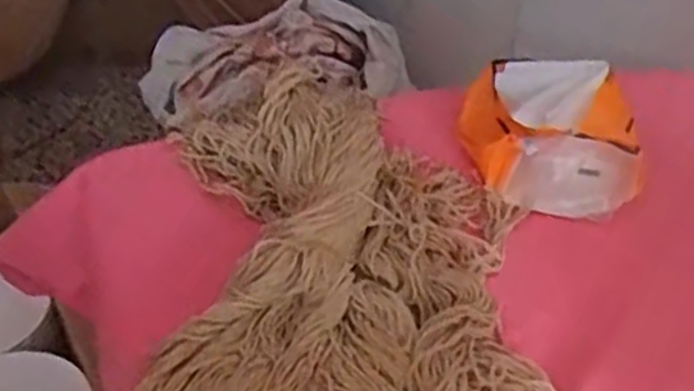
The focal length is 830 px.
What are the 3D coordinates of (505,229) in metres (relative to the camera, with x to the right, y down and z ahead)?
(0.112, 0.024, 0.585)

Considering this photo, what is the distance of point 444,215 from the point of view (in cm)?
58.1

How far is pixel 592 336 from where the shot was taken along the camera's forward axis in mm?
496

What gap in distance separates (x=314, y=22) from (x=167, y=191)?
638 mm

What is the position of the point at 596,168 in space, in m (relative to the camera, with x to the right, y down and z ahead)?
(0.184, -0.020, 0.604)

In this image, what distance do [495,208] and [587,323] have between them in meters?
0.124

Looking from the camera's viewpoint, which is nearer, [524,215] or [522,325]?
[522,325]

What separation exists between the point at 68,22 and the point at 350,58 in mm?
1346

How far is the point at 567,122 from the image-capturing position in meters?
0.607

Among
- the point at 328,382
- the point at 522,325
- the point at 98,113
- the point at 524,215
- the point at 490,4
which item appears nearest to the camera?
the point at 328,382

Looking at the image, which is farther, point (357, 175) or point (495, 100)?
point (495, 100)

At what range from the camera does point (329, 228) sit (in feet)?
1.680

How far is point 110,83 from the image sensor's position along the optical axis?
2.496 meters

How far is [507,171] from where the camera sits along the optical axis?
0.619 meters

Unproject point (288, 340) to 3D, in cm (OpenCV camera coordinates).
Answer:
(-3.2, 7.9, 46.0)

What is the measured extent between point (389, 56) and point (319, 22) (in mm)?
118

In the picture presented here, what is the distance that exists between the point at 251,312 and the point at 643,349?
23.1cm

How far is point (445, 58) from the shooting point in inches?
50.83

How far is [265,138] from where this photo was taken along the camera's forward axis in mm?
603

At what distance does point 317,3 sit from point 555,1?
1.157ft

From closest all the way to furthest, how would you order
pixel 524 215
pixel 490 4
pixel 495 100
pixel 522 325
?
pixel 522 325 < pixel 524 215 < pixel 495 100 < pixel 490 4

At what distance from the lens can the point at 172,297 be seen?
667 mm
